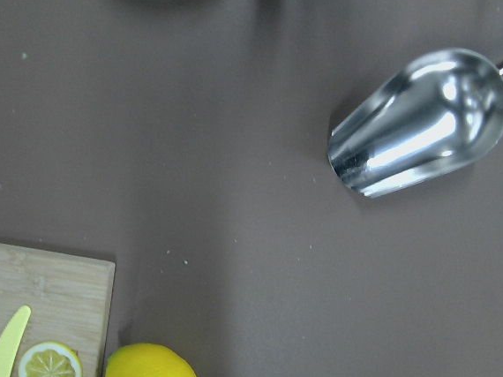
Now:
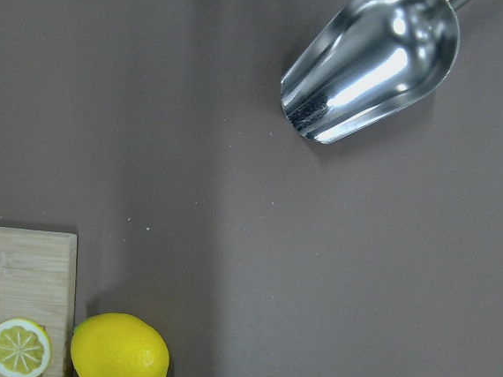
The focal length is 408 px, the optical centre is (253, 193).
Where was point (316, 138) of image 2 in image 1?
[360, 190]
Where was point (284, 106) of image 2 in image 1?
[331, 158]
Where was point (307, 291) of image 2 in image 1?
[337, 336]
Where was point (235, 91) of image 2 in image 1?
[283, 136]
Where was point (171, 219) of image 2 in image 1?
[210, 255]
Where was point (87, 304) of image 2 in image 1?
[120, 331]
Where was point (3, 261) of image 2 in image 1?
[41, 285]
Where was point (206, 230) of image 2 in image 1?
[242, 269]
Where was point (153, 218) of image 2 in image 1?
[192, 252]
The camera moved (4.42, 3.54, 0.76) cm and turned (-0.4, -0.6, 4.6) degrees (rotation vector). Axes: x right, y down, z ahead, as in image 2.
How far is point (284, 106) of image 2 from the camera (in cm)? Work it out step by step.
Same point in image 1: (331, 158)
Lens distortion: small
Without the rotation = (331, 158) rotated by (0.4, 0.6, -4.6) degrees = (332, 149)
Disparity in x = 332 − 284 = 48 px
Pixels from centre = 332 − 253 = 79 px
Depth = (focal length × move right − pixels from centre × move ahead) ÷ disparity = (408 × 4.42 − 79 × 0.76) ÷ 48 = (1803.36 − 60.04) ÷ 48 = 1743.32 ÷ 48 = 36.3 cm
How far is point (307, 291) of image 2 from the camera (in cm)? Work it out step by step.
Same point in image 1: (337, 336)
Lens distortion: small
Without the rotation = (337, 336) rotated by (0.4, 0.6, -4.6) degrees = (352, 326)
Disparity in x = 352 − 307 = 45 px
Pixels from centre = 352 − 253 = 99 px
Depth = (focal length × move right − pixels from centre × move ahead) ÷ disparity = (408 × 4.42 − 99 × 0.76) ÷ 45 = (1803.36 − 75.24) ÷ 45 = 1728.12 ÷ 45 = 38.4 cm
